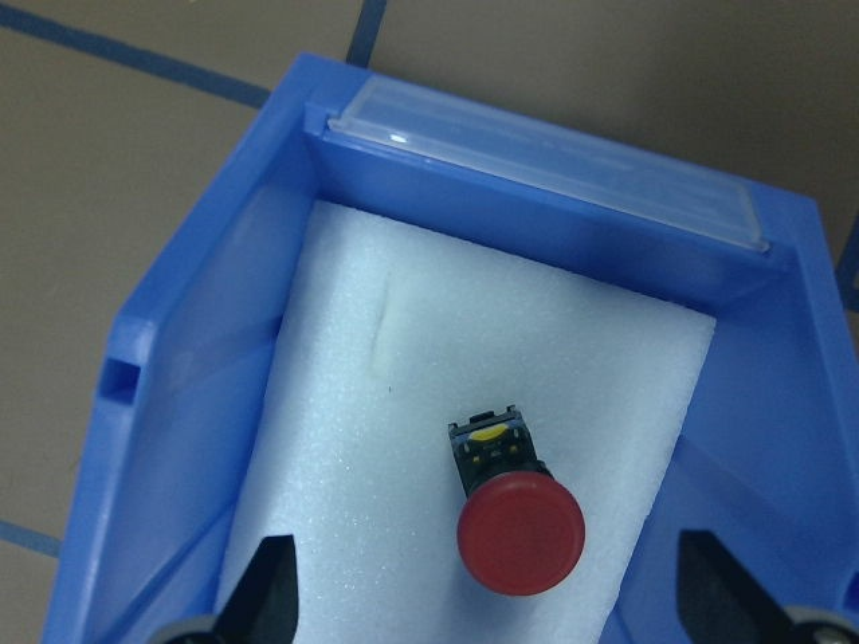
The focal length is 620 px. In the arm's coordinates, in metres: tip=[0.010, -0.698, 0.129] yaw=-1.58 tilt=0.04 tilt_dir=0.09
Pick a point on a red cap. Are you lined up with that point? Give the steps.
Red cap: at (520, 533)
Where the gripper would land: (476, 513)
Error right in the picture ~ 0.013 m
Error up in the picture ~ -0.006 m
Picture right, in the arm's axes = (cos(yaw), sin(yaw)) = (cos(-1.58), sin(-1.58)) = (-0.009, -1.000)
Picture up, in the arm's axes = (-sin(yaw), cos(yaw)) = (1.000, -0.009)
Move = error right * picture right + error up * picture up = 0.013 * (-0.009, -1.000) + (-0.006) * (1.000, -0.009) = (-0.006, -0.013) m
Target = tip + move = (0.010, -0.698) + (-0.006, -0.013) = (0.004, -0.711) m
Distance to move = sqrt((-0.006)**2 + (-0.013)**2) = 0.014 m
Lined up (within 0.02 m)? 0.014 < 0.02, so yes
